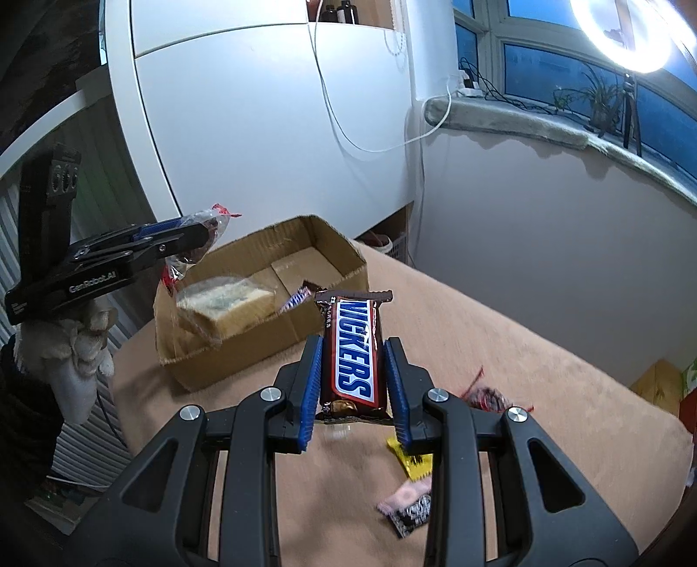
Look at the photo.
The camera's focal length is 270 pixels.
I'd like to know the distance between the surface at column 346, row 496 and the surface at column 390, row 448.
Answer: 5.9 centimeters
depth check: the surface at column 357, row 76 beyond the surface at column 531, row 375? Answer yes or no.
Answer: yes
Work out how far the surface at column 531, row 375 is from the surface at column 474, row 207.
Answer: 54.8 centimeters
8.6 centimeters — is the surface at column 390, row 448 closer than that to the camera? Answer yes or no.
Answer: no
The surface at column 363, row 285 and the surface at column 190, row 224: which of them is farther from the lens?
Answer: the surface at column 363, row 285
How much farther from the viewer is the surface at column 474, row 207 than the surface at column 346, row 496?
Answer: 49.4 centimeters
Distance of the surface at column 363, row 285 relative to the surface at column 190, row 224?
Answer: 19.4 centimeters
